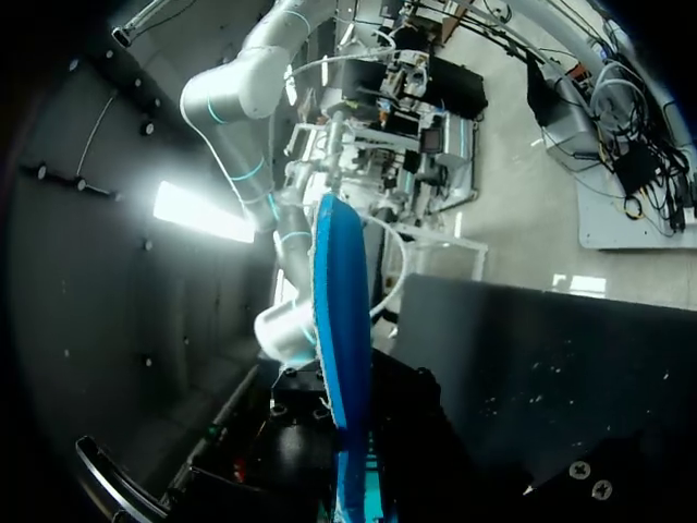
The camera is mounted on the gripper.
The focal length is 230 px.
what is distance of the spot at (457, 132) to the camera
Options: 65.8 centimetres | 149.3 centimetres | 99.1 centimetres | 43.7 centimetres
149.3 centimetres
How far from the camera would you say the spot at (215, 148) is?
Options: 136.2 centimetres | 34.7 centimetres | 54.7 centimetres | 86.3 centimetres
34.7 centimetres
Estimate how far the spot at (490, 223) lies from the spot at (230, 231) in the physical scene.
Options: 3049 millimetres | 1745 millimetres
3049 millimetres
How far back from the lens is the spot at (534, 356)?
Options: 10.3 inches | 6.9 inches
6.9 inches
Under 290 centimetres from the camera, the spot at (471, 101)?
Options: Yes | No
Yes
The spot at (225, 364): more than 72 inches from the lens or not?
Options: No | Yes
Yes
